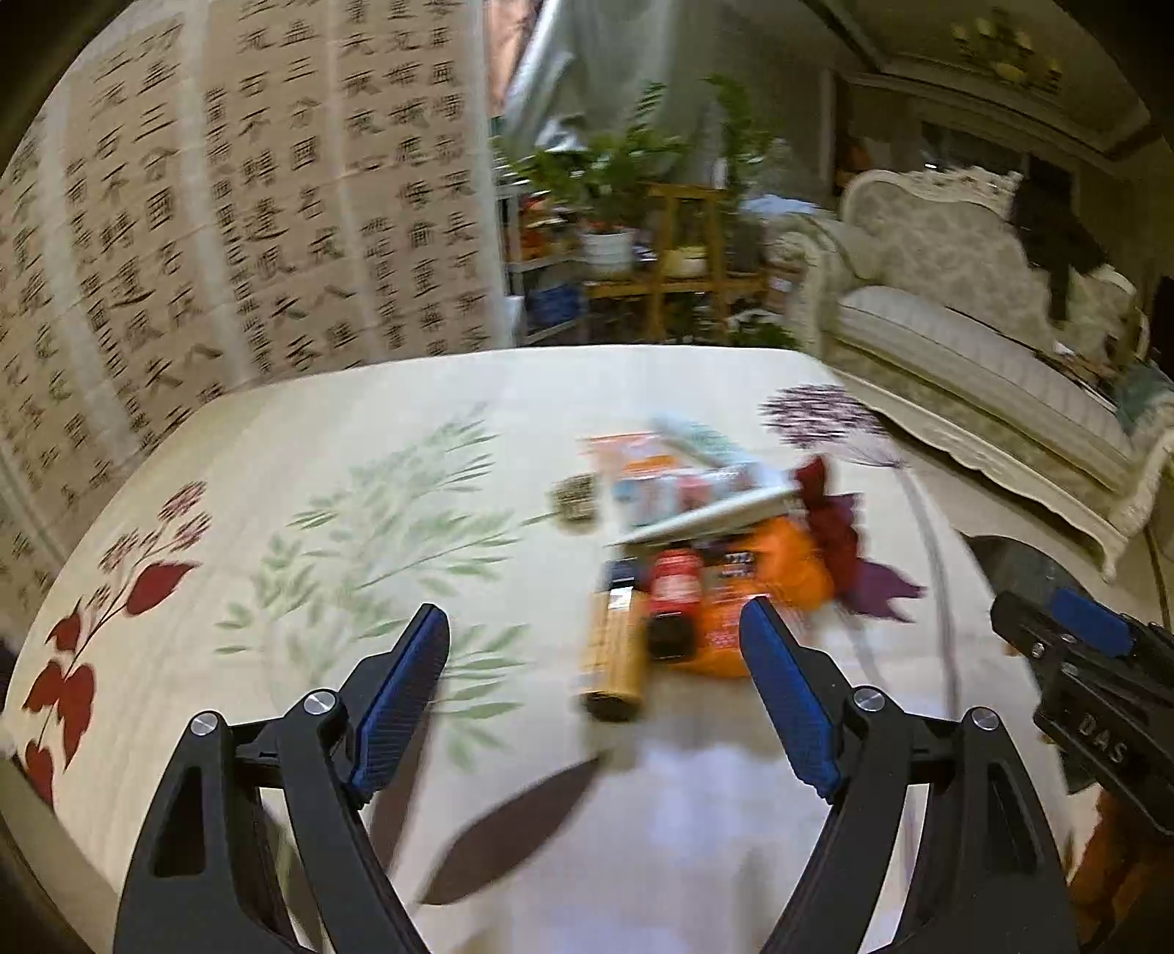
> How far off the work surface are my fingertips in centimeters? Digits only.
6.1
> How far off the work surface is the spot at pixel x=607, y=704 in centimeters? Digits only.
1.6
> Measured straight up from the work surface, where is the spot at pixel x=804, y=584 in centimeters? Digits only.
3.9
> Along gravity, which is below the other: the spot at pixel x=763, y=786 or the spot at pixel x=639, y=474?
spot at pixel x=763, y=786
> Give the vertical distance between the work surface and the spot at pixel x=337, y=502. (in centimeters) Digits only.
0.0
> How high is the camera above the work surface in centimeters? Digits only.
17.2
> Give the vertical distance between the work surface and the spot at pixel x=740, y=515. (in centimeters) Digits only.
3.5
